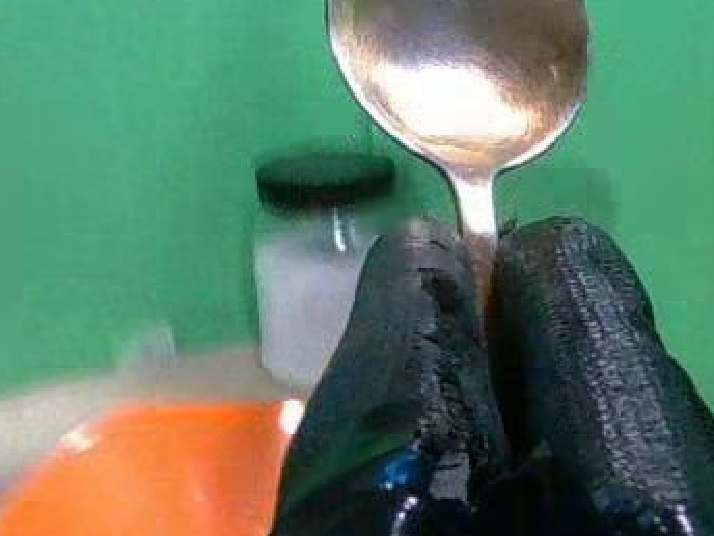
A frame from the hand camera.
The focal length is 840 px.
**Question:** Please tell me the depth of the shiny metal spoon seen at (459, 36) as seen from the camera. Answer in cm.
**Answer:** 12.1 cm.

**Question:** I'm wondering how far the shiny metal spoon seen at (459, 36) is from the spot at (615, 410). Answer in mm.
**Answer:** approx 72 mm

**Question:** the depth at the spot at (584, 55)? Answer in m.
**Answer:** I'd estimate 0.122 m.

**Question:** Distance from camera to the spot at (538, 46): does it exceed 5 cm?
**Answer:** Yes

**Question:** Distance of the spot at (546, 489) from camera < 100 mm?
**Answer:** Yes

